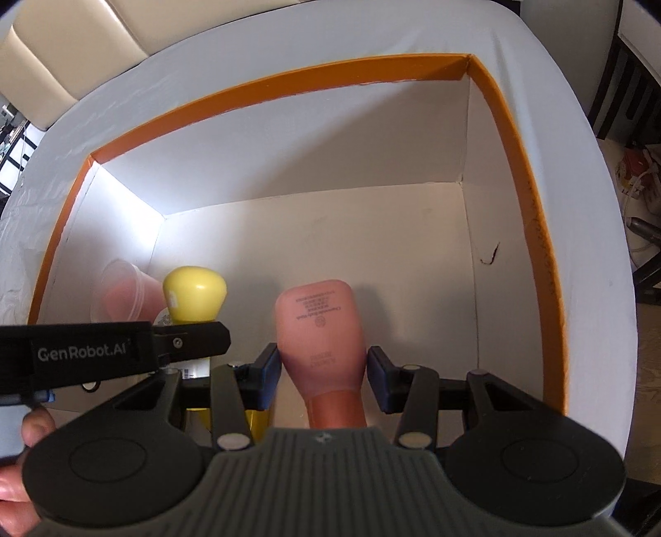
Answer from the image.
> Which one is more distant from the lens: point (489, 167) or point (293, 98)?
Point (293, 98)
> How much more distant from the viewpoint is the pink bottle near (320, 326) than point (238, 371) (inches)?
1.5 inches
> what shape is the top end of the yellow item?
It's rounded, like a smooth bulb or dome.
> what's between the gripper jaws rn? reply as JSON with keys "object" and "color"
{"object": "bottle", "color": "pink"}
> Of point (414, 89) and point (460, 304), which one is farther from the camera?
Point (460, 304)
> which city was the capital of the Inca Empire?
Cusco was the capital of the Inca Empire.
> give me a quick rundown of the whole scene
A black gripper marked GenRobot is reaching into an open white box with an orange rim, with its jaws on either side of a pink bottle. A yellow bulb-topped item and a translucent pinkish cup are on the left inside the box. The box sits on a surface with a pale grey cover, and some fingers show at the lower left.
